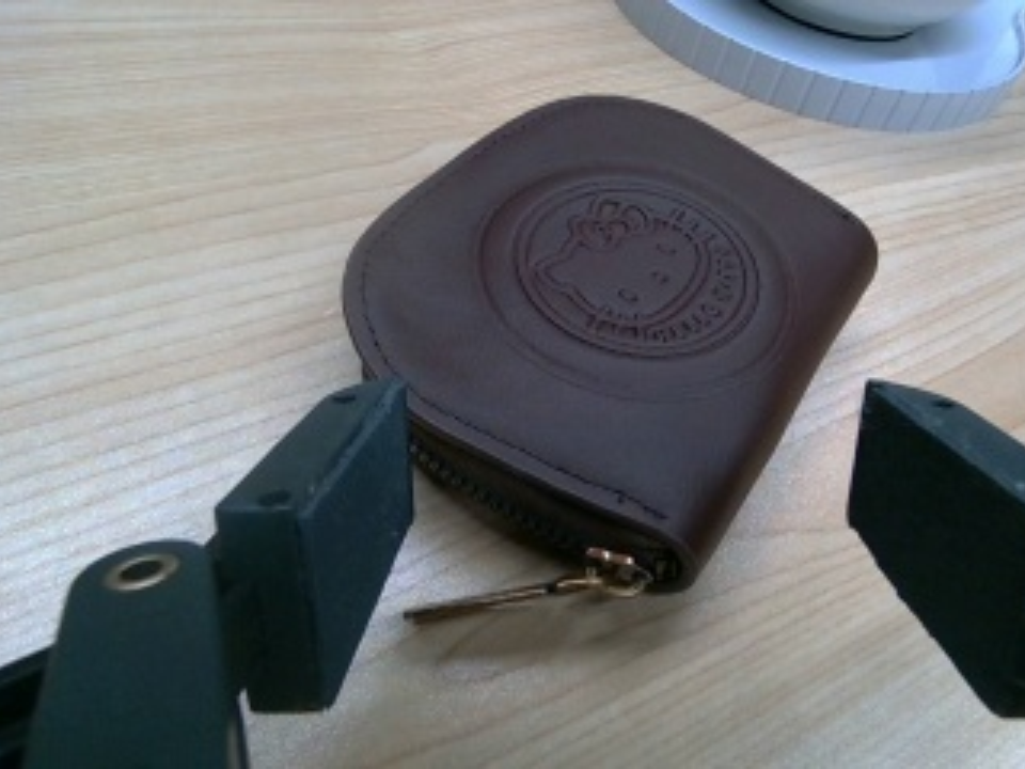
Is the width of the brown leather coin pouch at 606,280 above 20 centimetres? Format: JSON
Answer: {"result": false}
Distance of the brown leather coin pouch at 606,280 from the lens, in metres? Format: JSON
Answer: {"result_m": 0.136}
